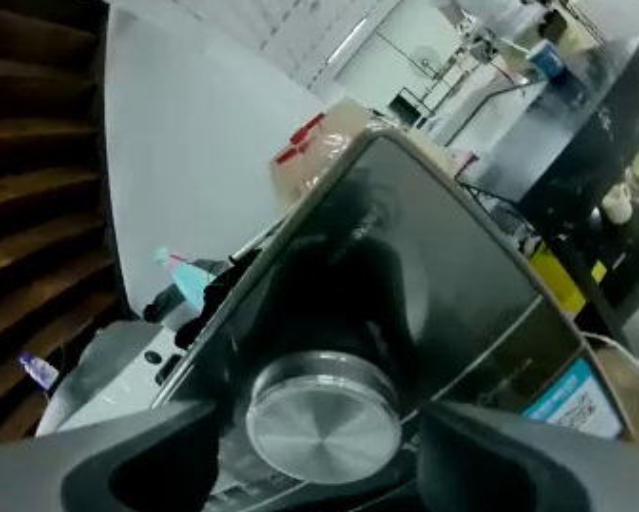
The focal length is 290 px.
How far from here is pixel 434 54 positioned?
5198mm

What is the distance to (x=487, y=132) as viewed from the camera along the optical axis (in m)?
0.78

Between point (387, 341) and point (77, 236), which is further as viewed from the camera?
point (77, 236)

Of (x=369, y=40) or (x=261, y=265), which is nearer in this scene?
(x=261, y=265)

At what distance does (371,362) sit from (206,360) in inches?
2.88

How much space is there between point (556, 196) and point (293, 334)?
0.56 meters

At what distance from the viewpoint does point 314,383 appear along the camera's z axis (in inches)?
3.87

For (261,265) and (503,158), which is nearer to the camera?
(261,265)

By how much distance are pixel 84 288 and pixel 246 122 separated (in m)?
1.40

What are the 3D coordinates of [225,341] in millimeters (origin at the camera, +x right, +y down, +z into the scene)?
(-40, 37, 117)

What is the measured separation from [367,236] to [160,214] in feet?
5.83

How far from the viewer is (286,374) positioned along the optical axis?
10.6 centimetres

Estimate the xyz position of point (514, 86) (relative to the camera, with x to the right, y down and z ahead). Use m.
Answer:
(0.677, -0.590, 0.810)

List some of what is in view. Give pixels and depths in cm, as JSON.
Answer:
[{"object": "silver dial", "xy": [324, 417], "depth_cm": 10.0}, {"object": "washing machine", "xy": [470, 256], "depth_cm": 9.8}]

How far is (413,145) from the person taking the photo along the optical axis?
93 millimetres

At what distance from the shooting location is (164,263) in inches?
22.86

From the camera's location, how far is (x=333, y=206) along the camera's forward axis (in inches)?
3.91

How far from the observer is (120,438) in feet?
0.16
